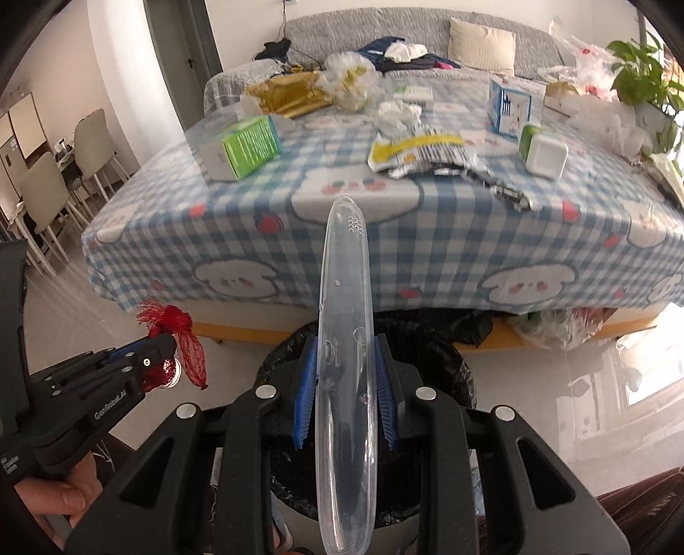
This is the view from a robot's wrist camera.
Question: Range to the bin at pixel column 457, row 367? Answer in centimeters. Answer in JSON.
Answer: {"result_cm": 29}

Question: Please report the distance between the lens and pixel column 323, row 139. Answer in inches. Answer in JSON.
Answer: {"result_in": 11}

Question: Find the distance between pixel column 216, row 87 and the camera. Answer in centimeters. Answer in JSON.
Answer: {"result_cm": 95}

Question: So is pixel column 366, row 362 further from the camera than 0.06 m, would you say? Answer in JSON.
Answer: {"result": true}

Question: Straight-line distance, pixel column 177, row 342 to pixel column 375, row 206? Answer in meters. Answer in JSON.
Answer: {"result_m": 0.19}

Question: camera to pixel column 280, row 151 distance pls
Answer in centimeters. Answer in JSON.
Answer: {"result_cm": 27}

